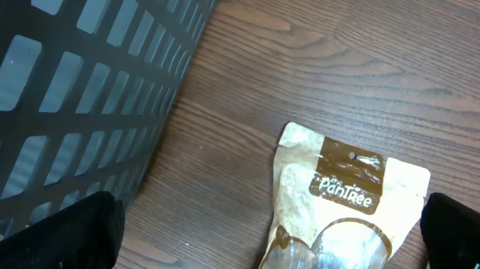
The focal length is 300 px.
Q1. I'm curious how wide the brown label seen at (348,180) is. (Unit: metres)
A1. Approximately 0.069 m.

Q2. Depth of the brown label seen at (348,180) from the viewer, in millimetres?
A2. 302 mm.

